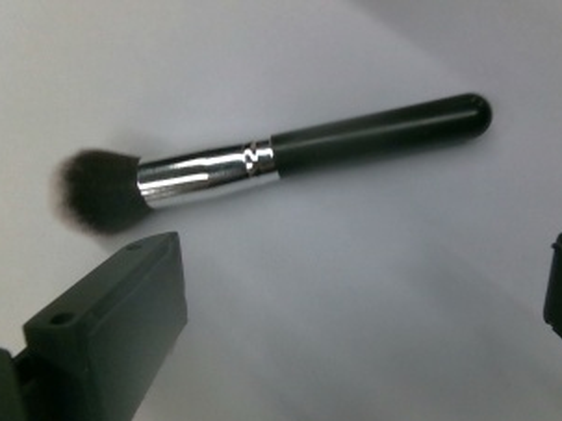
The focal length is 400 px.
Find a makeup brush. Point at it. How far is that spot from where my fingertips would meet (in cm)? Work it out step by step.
Where the fingertips would meet: at (359, 245), depth: about 11.2 cm
Makeup brush: at (115, 188), depth: about 14.3 cm
Ahead = object depth - fingertip depth = 14.3 - 11.2 = 3.1 cm
Right of the fingertips: about -8.4 cm
Down from the fingertips: about -1.8 cm
Total distance = sqrt(ahead^2 + right^2 + down^2) = sqrt(3.1^2 + (-8.4)^2 + (-1.8)^2) = 9.1 cm
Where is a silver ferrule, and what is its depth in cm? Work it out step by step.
Pixel: (206, 173)
Edge pixels: (138, 187), (273, 162)
Size in pixels = sqrt((273 - 138)^2 + (187 - 162)^2) = 137 px
True size: about 4.9 cm
Depth = focal length * true size / size in pixels = 400 * 4.9 / 137 = 14.3 cm
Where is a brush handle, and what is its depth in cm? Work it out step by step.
Pixel: (438, 123)
Edge pixels: (276, 157), (490, 112)
Size in pixels = sqrt((490 - 276)^2 + (157 - 112)^2) = 219 px
True size: about 7.7 cm
Depth = focal length * true size / size in pixels = 400 * 7.7 / 219 = 14.1 cm
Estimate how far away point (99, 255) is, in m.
0.168
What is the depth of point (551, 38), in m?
0.152
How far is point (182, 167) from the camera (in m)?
0.146
